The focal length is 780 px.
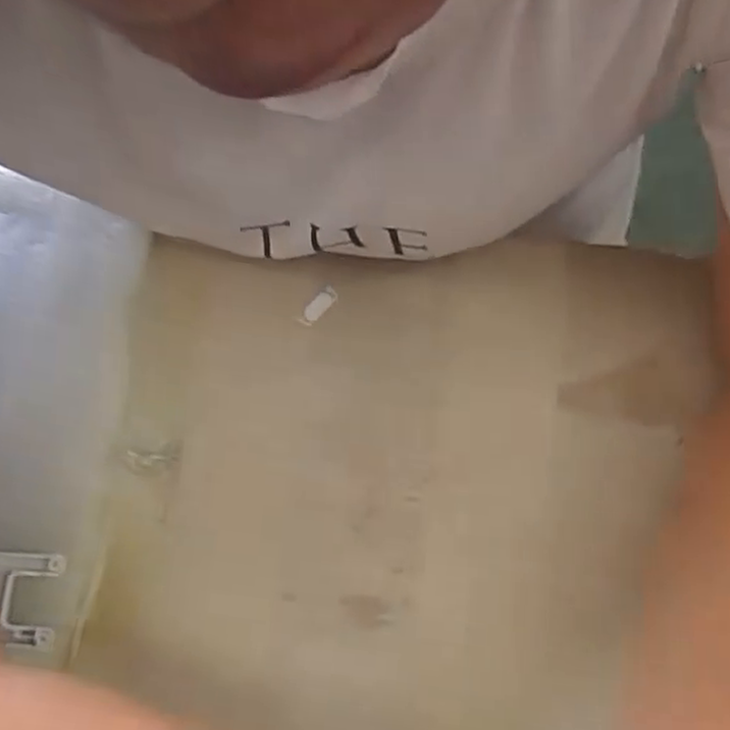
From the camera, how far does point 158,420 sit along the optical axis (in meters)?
0.371

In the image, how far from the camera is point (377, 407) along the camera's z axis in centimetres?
37.6

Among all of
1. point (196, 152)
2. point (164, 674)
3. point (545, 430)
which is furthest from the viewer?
point (545, 430)

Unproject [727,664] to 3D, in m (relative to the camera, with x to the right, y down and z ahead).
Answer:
(0.111, 0.092, 0.239)

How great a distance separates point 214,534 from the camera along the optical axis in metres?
0.357

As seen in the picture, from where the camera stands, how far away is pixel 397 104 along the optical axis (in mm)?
272

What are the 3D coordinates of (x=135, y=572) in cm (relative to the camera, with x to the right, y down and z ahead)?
(-10.4, 9.4, 35.3)

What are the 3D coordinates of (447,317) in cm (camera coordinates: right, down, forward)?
(4.0, -2.3, 38.2)

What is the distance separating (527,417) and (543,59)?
17.5 centimetres

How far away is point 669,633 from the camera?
0.836 feet

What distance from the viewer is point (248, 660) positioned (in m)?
0.338

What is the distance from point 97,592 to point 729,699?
25.6 centimetres

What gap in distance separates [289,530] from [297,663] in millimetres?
57

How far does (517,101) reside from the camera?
0.854ft

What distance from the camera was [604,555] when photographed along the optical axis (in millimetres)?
354

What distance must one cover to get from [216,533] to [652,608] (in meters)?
0.190

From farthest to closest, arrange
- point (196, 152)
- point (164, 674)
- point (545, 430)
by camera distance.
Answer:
point (545, 430), point (164, 674), point (196, 152)

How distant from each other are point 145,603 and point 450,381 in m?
0.173

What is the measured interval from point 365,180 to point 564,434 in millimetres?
156

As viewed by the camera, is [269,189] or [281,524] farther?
[281,524]

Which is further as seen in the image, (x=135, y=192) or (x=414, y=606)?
(x=414, y=606)

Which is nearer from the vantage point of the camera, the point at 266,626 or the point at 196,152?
the point at 196,152

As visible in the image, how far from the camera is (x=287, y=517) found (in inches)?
14.15
